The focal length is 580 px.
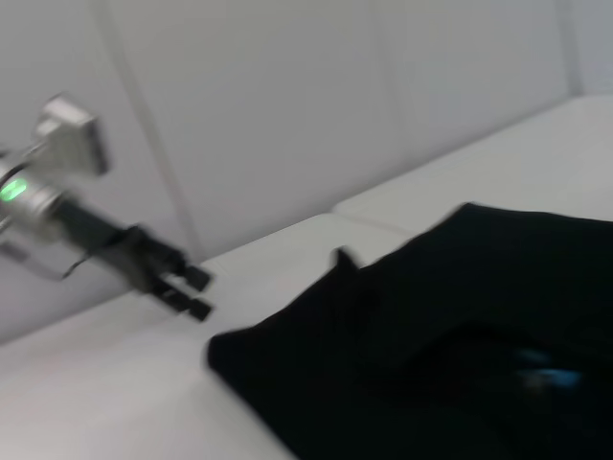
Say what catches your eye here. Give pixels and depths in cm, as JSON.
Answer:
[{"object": "tabletop", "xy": [104, 393], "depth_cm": 54.3}, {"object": "pale wall", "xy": [287, 106], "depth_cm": 86.1}]

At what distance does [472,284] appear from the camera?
554mm

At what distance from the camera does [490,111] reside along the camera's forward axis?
1040mm

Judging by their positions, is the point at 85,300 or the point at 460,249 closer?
the point at 460,249

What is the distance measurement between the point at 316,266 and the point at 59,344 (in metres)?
0.309

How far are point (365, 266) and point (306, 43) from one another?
38.1 centimetres

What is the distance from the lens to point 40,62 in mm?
701

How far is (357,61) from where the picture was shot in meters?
0.898

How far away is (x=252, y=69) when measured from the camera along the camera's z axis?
824 millimetres

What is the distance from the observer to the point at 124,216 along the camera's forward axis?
0.786 meters

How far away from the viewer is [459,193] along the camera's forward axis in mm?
813

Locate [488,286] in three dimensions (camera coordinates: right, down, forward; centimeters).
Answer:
(16.4, 5.1, 54.3)

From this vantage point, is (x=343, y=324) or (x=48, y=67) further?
(x=48, y=67)

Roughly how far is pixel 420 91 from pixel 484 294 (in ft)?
1.709

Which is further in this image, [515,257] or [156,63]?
[156,63]

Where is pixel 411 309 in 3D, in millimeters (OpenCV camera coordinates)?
(91, 72, 535)

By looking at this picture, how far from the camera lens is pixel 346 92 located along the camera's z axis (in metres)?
0.901

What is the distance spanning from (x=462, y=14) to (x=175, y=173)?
543 mm
